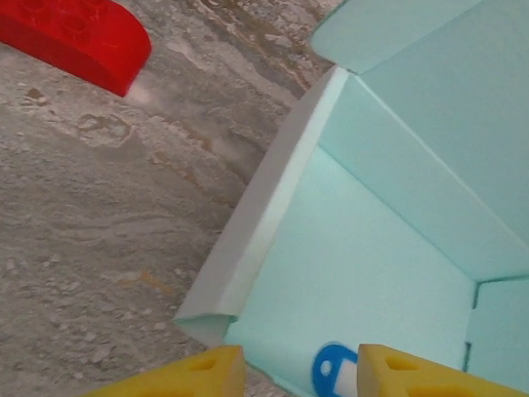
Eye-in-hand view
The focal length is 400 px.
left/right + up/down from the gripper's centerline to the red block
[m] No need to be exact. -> left 0.10 / up 0.07
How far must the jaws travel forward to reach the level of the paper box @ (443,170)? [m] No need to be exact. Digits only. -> 0.10
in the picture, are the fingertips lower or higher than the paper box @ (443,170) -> lower
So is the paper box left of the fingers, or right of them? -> right
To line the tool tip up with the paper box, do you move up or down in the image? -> up
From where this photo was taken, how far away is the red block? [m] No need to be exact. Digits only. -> 0.16
